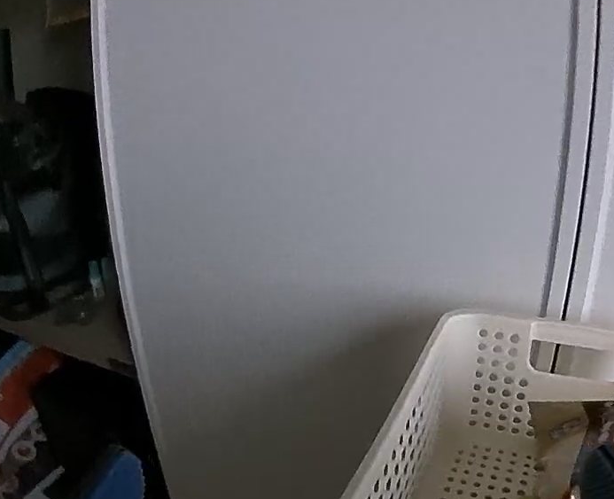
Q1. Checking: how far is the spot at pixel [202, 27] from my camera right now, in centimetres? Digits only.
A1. 42.1

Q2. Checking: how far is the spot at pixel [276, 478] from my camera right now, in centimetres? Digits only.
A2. 57.2

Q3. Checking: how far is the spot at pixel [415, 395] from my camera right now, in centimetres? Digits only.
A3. 28.6

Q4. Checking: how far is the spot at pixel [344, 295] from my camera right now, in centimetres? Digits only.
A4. 44.7

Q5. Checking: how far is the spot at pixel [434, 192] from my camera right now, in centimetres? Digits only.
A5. 38.2

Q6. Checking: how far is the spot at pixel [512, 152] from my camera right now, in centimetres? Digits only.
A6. 34.7

